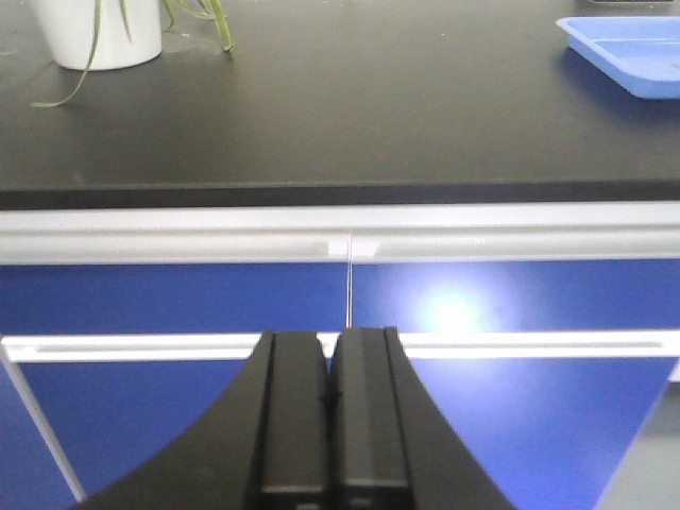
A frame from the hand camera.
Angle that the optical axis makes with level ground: 38 degrees
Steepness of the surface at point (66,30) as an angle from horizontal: 80 degrees
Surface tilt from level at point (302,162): 0 degrees
